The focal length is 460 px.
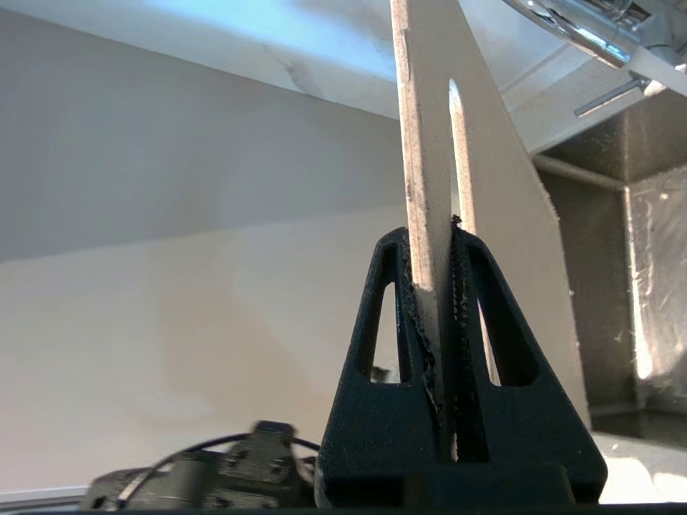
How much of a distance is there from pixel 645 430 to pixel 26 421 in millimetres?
724

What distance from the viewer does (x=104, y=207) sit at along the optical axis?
0.623 m

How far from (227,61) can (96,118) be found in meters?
0.193

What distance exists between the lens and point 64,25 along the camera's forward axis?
0.636 m

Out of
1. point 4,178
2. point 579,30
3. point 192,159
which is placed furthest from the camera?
point 192,159

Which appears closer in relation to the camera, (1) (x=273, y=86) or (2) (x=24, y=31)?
(2) (x=24, y=31)

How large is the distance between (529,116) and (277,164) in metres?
0.395

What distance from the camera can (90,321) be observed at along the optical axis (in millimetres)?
599

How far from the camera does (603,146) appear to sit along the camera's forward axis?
2.099 feet

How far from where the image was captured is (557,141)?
0.645m

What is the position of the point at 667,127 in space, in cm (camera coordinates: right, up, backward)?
(42.6, 17.2, -57.3)

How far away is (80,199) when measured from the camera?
2.014 ft

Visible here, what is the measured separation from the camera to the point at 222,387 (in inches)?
25.49

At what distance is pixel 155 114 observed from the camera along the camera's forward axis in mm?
665

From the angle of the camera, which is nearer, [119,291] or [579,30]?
[579,30]

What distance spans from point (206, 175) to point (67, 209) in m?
0.175

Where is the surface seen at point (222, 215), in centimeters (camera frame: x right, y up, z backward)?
(-17.2, 6.0, -68.0)

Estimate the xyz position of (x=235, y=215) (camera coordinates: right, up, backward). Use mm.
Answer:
(-155, 60, -687)

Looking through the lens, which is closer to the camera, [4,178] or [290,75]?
[4,178]

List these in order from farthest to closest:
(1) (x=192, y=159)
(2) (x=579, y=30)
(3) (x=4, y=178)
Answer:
(1) (x=192, y=159), (3) (x=4, y=178), (2) (x=579, y=30)

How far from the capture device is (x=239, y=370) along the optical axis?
660 millimetres

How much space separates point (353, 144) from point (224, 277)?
30.4 centimetres

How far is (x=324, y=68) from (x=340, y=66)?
0.078ft
